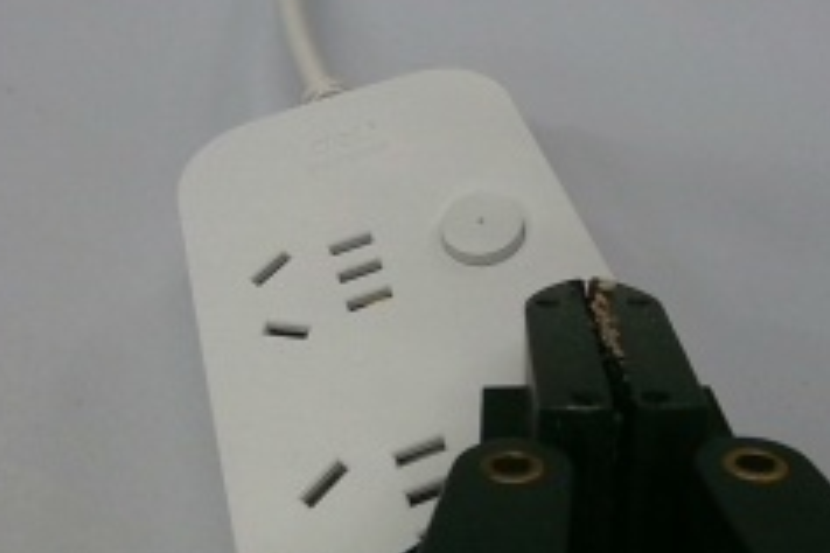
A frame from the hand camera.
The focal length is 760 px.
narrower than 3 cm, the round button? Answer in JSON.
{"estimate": true}
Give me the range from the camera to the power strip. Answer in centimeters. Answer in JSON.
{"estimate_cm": 14}
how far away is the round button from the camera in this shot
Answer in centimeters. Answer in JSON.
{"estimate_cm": 13}
